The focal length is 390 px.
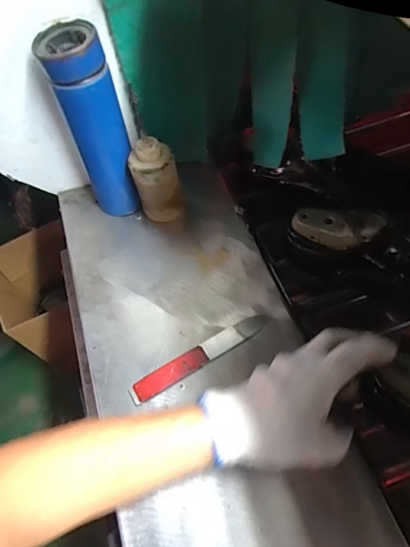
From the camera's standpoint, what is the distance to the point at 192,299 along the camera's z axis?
1.529ft

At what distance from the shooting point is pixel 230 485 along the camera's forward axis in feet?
1.184

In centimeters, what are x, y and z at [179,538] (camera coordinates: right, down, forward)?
(-2.3, 23.4, 34.5)

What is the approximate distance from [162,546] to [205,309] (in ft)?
0.755

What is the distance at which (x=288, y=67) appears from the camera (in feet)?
1.546

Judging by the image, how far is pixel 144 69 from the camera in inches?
18.38

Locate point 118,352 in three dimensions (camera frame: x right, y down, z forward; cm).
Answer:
(-9.7, 8.9, 44.1)

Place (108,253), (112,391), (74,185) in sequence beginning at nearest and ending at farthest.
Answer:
(112,391)
(108,253)
(74,185)

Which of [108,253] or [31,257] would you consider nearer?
[108,253]

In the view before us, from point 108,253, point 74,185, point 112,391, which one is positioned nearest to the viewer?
point 112,391

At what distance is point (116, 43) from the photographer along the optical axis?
432 mm

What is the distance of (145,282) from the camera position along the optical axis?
1.595ft

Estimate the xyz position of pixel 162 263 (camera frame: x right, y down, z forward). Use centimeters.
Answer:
(-5.5, -1.3, 50.5)

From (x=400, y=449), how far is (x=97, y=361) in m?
0.334

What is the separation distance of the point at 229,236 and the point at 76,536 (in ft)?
2.805

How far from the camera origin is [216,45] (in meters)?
0.458

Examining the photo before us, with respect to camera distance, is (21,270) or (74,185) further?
(21,270)

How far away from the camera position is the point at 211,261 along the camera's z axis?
0.498 meters

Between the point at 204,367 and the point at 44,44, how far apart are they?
0.359m

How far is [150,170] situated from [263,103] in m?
0.178

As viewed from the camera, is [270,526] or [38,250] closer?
[270,526]

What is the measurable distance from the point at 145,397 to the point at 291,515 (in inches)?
6.82

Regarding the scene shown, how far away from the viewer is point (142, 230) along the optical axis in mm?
537
